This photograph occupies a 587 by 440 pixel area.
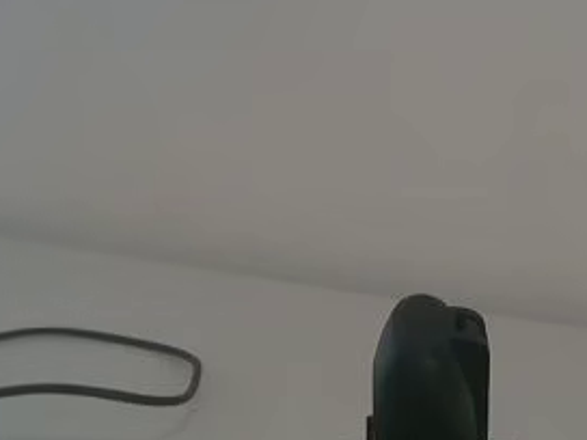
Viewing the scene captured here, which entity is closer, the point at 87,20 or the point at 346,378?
the point at 346,378

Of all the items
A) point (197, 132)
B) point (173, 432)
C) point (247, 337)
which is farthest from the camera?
point (197, 132)

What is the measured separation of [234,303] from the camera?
2.015 feet

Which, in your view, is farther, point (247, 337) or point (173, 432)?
point (247, 337)

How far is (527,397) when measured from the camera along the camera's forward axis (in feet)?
1.60

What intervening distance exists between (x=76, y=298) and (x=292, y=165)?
0.615 feet

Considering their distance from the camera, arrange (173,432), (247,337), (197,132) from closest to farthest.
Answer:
(173,432)
(247,337)
(197,132)

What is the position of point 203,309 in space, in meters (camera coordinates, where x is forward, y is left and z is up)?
(0.605, 0.061, -0.064)

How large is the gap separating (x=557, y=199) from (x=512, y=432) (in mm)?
196

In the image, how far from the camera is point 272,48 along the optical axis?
2.091 ft

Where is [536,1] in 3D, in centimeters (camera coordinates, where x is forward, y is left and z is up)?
(54.5, -15.7, 14.1)

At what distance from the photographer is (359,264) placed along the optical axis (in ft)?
2.21

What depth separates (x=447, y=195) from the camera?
2.032 feet

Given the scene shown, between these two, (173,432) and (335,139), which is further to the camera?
(335,139)

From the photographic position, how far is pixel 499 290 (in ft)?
2.07

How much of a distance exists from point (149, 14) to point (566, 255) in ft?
1.18

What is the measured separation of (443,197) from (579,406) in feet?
0.66

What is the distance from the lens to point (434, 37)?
0.58 m

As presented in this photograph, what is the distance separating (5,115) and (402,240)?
364 mm

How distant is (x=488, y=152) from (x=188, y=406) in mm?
272

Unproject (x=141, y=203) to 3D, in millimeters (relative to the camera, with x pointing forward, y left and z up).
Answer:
(743, 127, 12)

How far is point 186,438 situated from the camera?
466 millimetres

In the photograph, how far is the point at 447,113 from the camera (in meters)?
0.60
